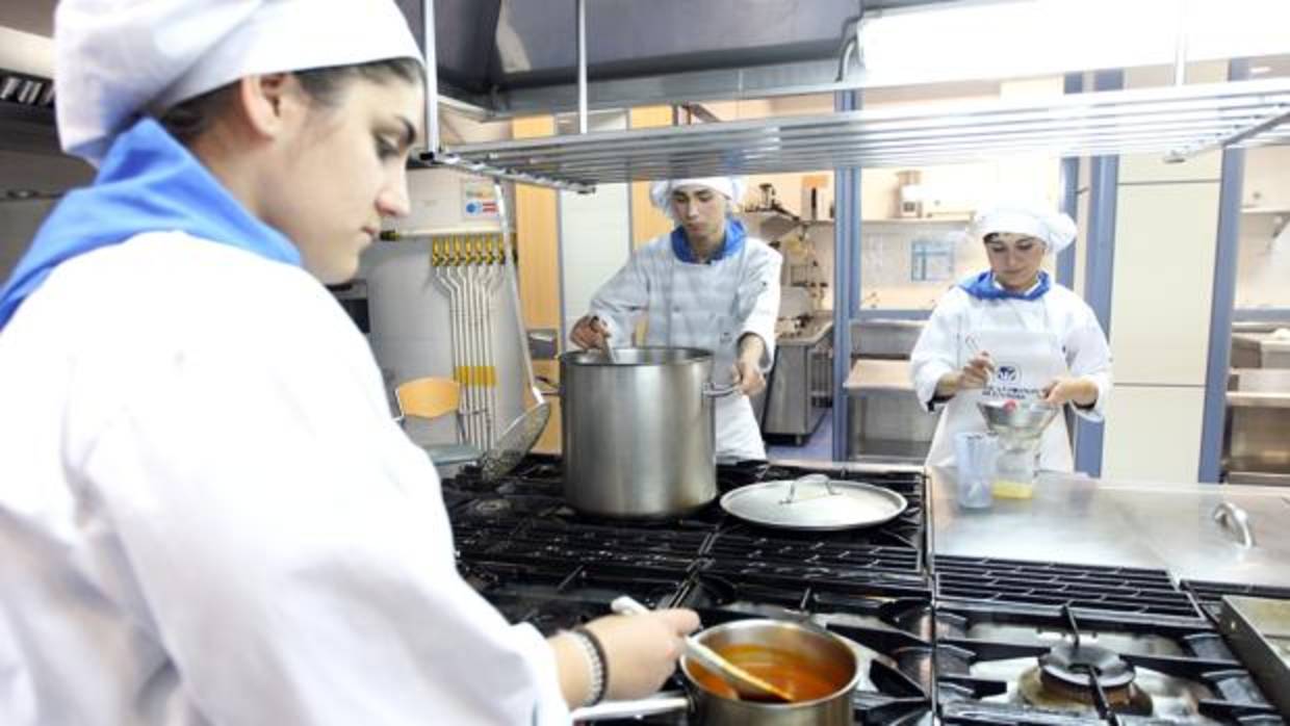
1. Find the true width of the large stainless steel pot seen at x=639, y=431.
approximately 0.33 m
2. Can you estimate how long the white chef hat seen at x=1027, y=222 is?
approximately 0.29 m
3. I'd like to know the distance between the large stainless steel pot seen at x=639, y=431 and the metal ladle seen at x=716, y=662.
approximately 0.67 m
